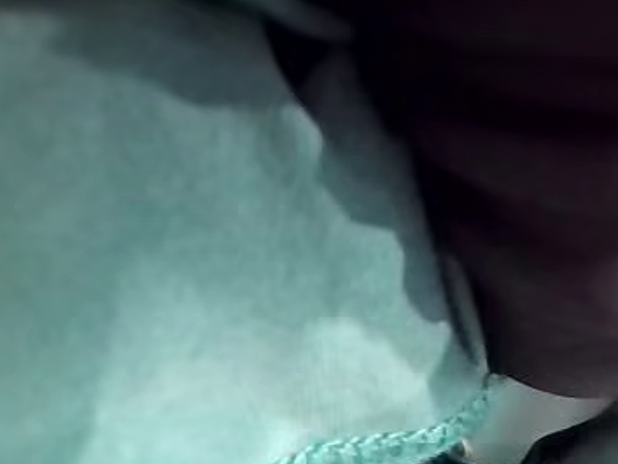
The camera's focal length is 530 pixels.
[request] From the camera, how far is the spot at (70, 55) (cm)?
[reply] 6.8 cm
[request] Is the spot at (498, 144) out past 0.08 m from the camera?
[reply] no
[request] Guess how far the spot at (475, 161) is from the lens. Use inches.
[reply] 2.6 in
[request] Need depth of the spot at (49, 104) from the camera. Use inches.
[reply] 2.9 in
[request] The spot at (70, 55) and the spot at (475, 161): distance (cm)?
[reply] 4.9 cm
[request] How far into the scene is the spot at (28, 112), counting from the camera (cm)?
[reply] 7.2 cm
